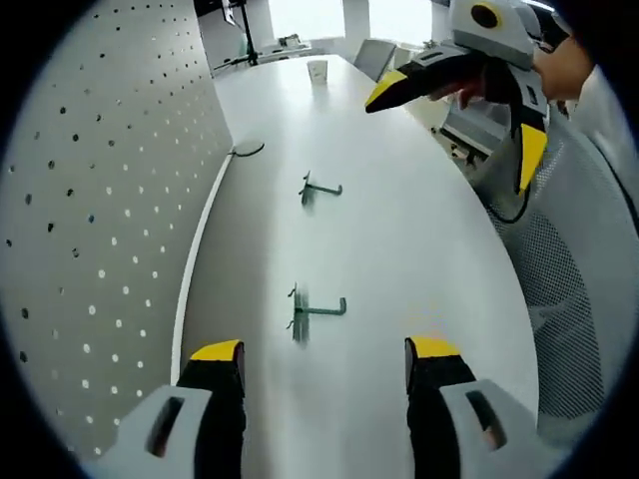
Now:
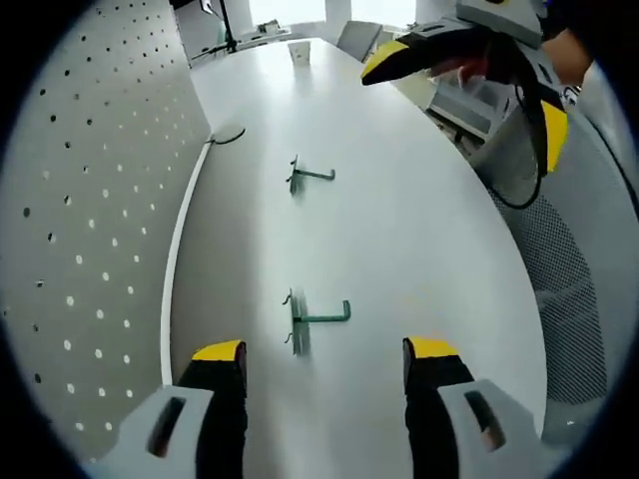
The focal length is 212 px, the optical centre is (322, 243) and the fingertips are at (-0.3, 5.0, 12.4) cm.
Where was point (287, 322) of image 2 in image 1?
[290, 313]
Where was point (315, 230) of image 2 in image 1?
[321, 237]
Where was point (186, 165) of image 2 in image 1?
[209, 174]
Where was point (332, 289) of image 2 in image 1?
[334, 290]
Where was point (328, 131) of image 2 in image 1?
[341, 149]
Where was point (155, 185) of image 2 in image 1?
[174, 204]
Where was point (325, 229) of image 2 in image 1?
[331, 236]
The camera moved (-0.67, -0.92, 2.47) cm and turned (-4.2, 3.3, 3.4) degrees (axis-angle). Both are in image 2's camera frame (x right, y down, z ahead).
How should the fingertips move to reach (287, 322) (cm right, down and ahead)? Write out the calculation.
In image 1: (290, 313)
Lens distortion: small
With the camera's turn undone = (290, 313) rotated by (4.2, -3.3, -3.4) degrees = (282, 299)
Parallax in y = 299 - 322 = -23 px
Pixels from centre = 299 - 243 = 56 px
Depth = (focal length · move down - pixels from centre · move ahead) / parallax = (212 · (-0.92) - 56 · 2.47) / (-23) = (-195.04 - 138.32) / (-23) = -333.36 / (-23) = 14.5 cm
Right of the camera ≈ -2.6 cm
Down from the camera ≈ 5.7 cm
Offset = (right, down, depth) - fingertips = (-2.6, 5.7, 14.5) - (-0.3, 5.0, 12.4) = (-2.3, 0.7, 2.1) cm
Between the fingers? no
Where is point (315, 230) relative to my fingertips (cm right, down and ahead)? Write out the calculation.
In image 1: (321, 237)
Lens distortion: small
With the camera's turn undone = (321, 237) rotated by (4.2, -3.3, -3.4) degrees = (308, 222)
Parallax in y = 222 - 230 = -8 px, too small to triangulate
Estimated depth ≈ 17.8 cm
Right of the camera ≈ -0.7 cm
Down from the camera ≈ -1.2 cm
Offset = (right, down, depth) - fingertips = (-0.7, -1.2, 17.8) - (-0.3, 5.0, 12.4) = (-0.4, -6.2, 5.4) cm
Between the fingers? no
